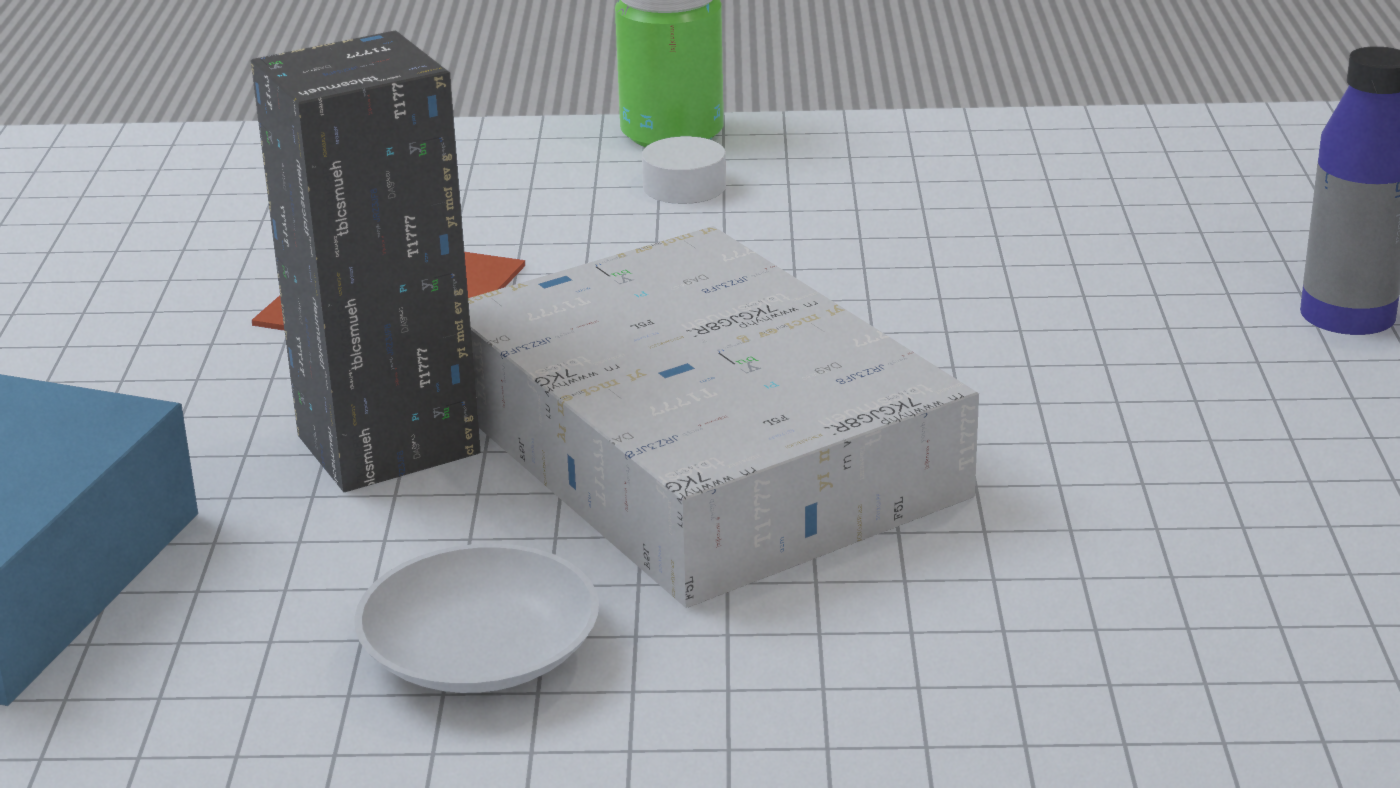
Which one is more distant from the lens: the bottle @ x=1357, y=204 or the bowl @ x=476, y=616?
Probably the bottle.
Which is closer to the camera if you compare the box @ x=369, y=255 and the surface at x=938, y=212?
The box @ x=369, y=255 is closer to the camera.
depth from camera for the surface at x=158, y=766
Its depth is about 86 centimeters.
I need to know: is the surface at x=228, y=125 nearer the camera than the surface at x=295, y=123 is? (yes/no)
No.
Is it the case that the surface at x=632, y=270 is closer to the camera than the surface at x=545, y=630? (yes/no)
No.
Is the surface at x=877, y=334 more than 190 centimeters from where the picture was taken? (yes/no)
No.
